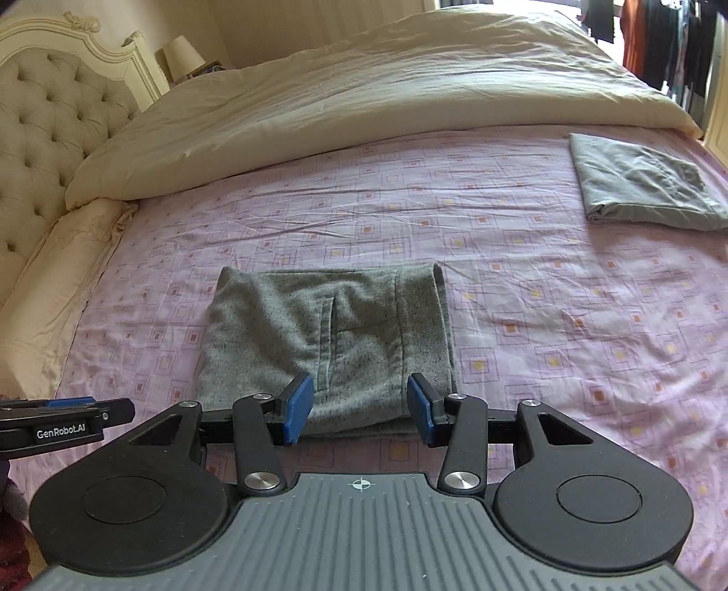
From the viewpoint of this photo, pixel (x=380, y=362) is 30.3 cm away.
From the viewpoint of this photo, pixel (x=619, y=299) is 32.0 cm away.
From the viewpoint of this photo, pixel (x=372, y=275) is 36.5 cm away.
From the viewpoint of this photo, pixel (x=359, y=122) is 62.2 cm away.
